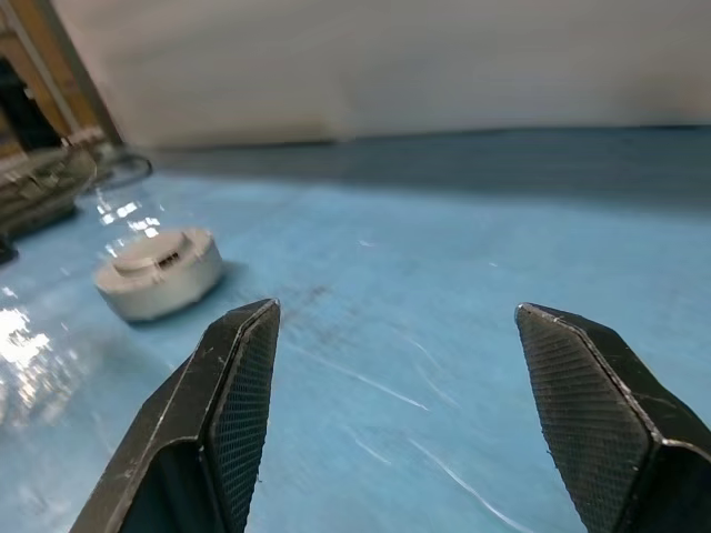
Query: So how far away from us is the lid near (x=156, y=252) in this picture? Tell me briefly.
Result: 33.4cm.
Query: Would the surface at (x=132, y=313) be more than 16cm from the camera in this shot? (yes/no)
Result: yes
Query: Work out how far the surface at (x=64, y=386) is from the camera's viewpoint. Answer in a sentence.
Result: That's 30.6cm.
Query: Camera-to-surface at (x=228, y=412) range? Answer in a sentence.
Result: It's about 6.7cm away.
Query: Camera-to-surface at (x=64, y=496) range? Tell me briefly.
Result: 22.3cm or so.
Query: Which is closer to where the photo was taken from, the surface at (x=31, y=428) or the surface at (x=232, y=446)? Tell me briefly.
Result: The surface at (x=232, y=446), it seems.
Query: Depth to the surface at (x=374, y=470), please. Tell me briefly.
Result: Roughly 18.9cm.
